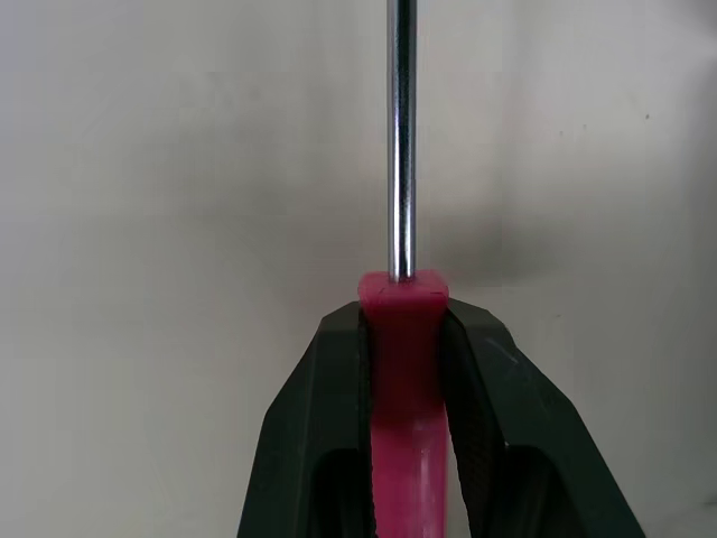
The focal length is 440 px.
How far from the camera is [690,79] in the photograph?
0.13 meters

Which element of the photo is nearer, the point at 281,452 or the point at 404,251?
the point at 281,452

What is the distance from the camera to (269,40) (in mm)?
111

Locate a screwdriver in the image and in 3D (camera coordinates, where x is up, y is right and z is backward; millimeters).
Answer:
(401, 326), at (-11, 8, -86)

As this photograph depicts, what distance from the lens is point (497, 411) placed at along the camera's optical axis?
62 millimetres

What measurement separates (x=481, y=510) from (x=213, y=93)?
10.9cm

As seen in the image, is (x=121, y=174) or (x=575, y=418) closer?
(x=575, y=418)

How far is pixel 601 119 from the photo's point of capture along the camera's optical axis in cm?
12.6

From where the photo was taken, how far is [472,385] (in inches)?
2.66

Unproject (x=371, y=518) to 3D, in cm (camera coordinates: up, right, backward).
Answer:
(-3.5, 0.1, -6.3)

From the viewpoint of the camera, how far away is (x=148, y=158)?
0.11 m

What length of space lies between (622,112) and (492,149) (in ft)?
0.14

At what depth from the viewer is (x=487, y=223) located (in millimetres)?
123

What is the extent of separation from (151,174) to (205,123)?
0.061 feet

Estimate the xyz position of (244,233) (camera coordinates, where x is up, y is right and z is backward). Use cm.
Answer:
(1.0, -3.1, -11.4)

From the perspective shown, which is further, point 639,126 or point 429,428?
point 639,126

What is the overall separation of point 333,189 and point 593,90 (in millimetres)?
81

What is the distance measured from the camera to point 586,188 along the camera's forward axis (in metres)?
0.13
